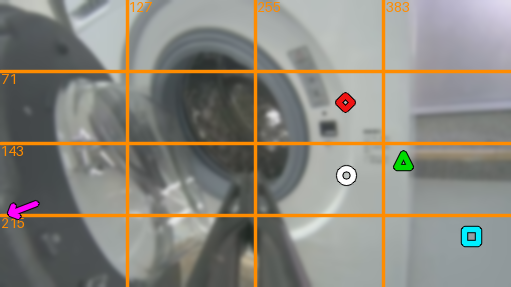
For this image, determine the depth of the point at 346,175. About 367mm
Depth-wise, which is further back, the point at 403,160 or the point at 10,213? The point at 403,160
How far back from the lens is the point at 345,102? About 314mm
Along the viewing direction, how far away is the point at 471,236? About 684mm
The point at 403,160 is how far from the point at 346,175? About 80mm
